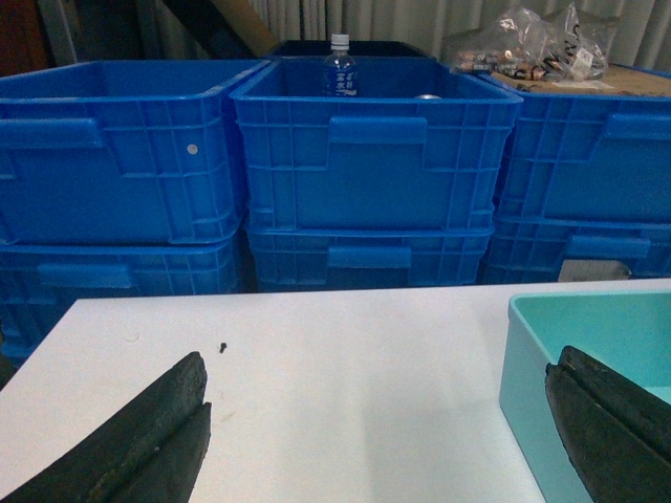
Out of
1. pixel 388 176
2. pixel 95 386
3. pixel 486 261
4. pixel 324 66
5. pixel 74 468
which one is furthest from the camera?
pixel 324 66

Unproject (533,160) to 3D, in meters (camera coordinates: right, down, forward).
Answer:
(0.236, -0.127, 0.529)

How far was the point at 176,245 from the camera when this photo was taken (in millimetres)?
495

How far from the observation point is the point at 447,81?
0.738 meters

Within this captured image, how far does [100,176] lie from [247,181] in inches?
6.05

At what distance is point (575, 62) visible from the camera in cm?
69.6

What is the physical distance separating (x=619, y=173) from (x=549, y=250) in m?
0.127

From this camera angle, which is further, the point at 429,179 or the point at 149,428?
the point at 429,179

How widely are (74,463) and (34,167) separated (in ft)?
1.584

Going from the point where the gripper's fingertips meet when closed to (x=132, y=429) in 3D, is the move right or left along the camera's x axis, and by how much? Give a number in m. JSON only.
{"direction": "left", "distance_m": 0.045}

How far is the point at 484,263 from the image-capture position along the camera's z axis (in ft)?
2.027

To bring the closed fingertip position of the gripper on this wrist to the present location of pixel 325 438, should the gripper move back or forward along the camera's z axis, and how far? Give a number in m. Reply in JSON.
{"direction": "forward", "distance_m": 0.239}

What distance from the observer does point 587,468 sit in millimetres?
91

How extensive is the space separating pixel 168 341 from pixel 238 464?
171 millimetres

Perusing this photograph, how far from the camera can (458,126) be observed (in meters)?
0.462

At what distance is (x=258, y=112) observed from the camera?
17.90 inches

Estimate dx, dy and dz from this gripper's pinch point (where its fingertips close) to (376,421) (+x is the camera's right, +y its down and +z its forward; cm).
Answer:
(2.0, 11.0, 25.4)

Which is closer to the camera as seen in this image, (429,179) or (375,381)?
(375,381)

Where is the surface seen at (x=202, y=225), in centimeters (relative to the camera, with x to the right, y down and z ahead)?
(-15.7, -4.1, 47.9)

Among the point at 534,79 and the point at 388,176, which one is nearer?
the point at 388,176

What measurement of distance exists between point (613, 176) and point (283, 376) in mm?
473

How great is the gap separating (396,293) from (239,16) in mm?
1054

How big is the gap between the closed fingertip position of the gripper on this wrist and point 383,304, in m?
0.391

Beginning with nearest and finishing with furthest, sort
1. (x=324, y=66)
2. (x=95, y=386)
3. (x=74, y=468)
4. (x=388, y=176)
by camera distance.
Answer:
(x=74, y=468) < (x=95, y=386) < (x=388, y=176) < (x=324, y=66)

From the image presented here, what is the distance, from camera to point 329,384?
0.390 m

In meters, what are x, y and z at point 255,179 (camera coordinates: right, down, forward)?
(-0.102, -0.097, 0.498)

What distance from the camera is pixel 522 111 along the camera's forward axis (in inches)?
19.70
